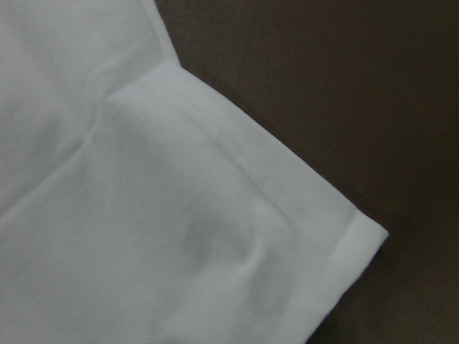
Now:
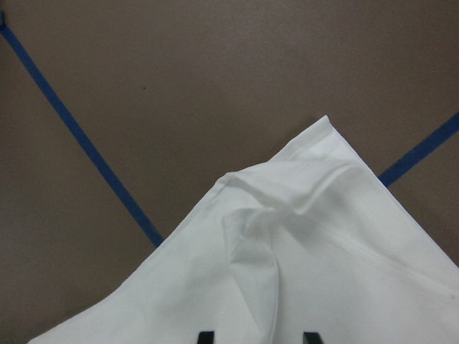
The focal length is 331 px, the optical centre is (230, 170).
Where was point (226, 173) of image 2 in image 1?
out of view
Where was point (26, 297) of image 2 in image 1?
out of view
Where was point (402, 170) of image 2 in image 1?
out of view
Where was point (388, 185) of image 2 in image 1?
out of view
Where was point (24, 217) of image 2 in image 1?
out of view
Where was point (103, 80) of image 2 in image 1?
out of view
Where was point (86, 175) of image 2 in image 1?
out of view
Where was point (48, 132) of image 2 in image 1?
out of view
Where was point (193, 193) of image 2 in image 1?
out of view
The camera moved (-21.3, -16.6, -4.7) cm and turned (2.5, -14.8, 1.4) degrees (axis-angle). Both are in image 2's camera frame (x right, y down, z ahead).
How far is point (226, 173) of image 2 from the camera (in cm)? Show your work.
In image 1: out of view, so can't triangulate
Estimated depth ≈ 26.0 cm
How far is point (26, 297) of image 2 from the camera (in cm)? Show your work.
In image 1: out of view, so can't triangulate
Estimated depth ≈ 29.6 cm
